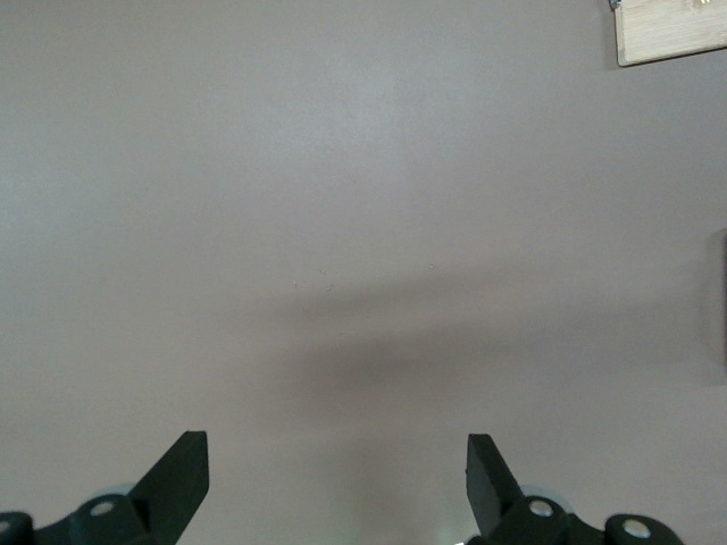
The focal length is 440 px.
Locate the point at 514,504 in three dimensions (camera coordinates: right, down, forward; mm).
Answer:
(37, 58, 111)

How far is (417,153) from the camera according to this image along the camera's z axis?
0.52 m

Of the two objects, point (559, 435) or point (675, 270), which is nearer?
point (675, 270)

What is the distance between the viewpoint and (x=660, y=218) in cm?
52.7

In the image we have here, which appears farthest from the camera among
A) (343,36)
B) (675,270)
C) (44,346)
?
(44,346)

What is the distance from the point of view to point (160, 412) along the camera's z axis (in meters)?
0.60

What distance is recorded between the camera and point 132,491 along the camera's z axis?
0.376 feet

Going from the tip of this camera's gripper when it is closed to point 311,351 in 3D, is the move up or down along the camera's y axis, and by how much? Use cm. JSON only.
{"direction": "down", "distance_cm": 3.4}

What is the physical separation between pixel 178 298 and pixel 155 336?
6.4cm

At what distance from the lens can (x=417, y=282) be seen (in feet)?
1.81

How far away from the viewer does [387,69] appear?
501 mm

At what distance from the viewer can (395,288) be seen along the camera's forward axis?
0.55 meters

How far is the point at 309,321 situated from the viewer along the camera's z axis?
22.26 inches

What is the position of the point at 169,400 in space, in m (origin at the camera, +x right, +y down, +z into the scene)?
(-0.267, 0.167, 0.594)

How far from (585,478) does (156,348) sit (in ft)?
1.99

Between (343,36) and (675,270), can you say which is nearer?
(343,36)

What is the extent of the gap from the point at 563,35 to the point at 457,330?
36.3cm

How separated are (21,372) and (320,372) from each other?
40.8 centimetres

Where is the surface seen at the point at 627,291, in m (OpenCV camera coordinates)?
(0.326, 0.017, 0.546)

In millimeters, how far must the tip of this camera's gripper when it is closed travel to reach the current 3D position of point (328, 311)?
400

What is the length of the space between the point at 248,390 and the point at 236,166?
0.952 feet

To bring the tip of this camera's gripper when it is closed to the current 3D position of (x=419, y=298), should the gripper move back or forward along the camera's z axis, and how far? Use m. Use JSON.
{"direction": "forward", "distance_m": 0.391}

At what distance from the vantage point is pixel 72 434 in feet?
2.00

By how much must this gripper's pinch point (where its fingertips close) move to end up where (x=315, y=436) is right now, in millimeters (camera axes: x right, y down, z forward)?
(-60, 155, 434)

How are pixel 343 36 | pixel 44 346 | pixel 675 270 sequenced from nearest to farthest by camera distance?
pixel 343 36
pixel 675 270
pixel 44 346

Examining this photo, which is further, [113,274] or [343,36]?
[113,274]

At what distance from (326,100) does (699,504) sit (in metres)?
0.73
